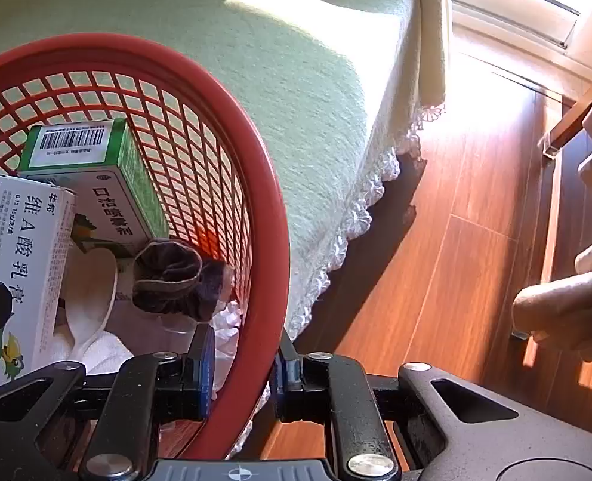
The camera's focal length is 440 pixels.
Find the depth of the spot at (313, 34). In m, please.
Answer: Approximately 0.393 meters
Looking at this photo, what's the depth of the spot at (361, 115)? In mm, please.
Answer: Approximately 397 millimeters
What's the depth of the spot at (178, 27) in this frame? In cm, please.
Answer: Approximately 37.8 centimeters
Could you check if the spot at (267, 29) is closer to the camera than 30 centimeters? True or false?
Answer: False
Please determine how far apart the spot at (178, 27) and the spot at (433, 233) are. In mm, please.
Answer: Approximately 602 millimeters
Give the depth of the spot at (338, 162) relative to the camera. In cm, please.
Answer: Approximately 38.3 centimeters
